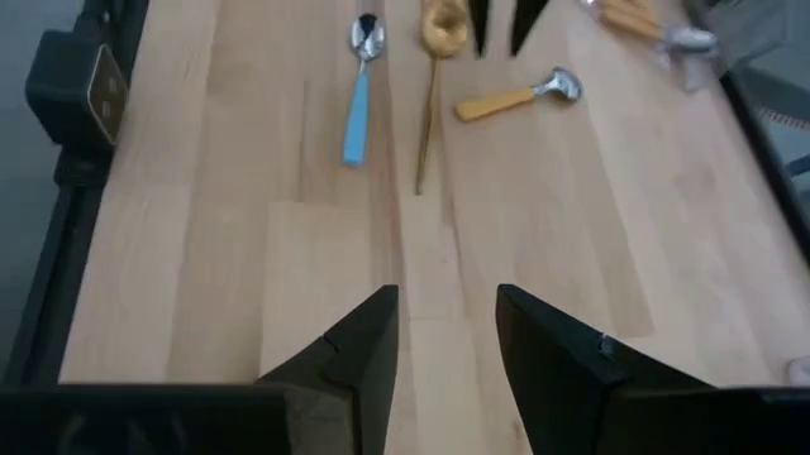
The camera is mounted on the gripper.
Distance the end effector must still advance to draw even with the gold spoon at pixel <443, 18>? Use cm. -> Measured along the approach axis, the fingertips are short of the gold spoon at pixel <443, 18> by 35.3 cm.
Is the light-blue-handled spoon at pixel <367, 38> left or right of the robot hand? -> With the gripper as reference, the light-blue-handled spoon at pixel <367, 38> sits to the left.
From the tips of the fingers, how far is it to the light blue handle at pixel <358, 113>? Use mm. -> The Euclidean distance from the gripper fingertips to the light blue handle at pixel <358, 113> is 244 mm.
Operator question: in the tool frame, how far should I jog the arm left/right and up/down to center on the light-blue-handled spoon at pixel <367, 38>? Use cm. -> Aligning the claw with the light-blue-handled spoon at pixel <367, 38> in the gripper frame takes 4.8 cm to the left and 8.7 cm up.
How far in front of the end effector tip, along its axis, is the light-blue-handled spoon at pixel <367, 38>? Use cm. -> Along where the gripper points, the separation between its tips and the light-blue-handled spoon at pixel <367, 38> is 29.5 cm.
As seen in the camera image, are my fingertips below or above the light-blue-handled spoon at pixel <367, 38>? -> In the camera image, the fingertips are below the light-blue-handled spoon at pixel <367, 38>.
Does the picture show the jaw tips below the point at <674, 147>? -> Yes.
